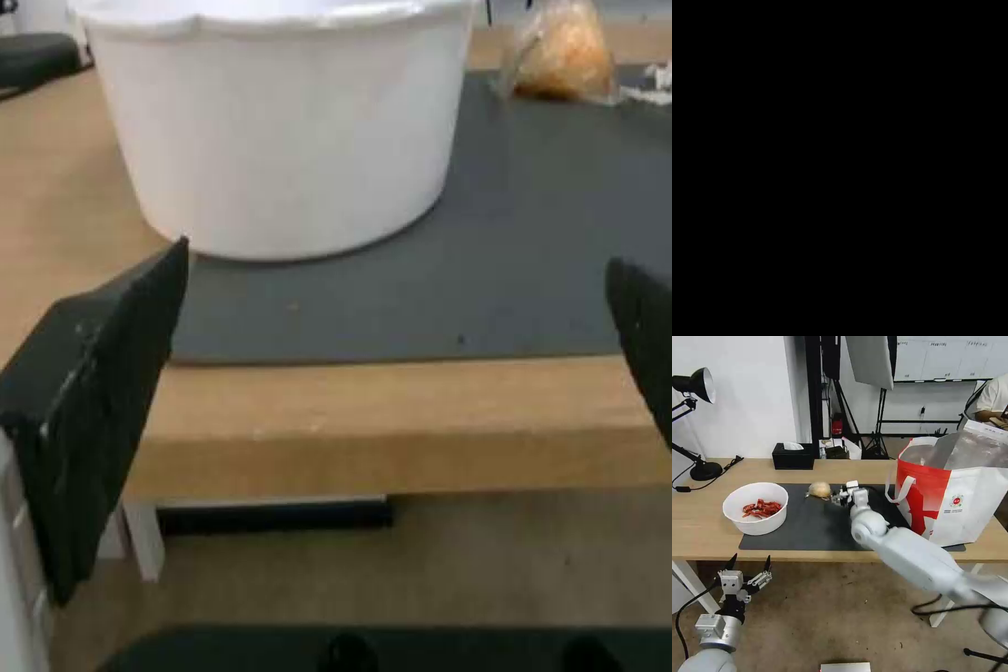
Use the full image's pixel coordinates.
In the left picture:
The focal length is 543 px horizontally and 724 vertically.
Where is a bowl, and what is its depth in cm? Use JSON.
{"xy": [287, 104], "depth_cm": 23.1}
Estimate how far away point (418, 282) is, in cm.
26.3
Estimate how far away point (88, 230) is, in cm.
32.6
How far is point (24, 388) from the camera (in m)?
0.082
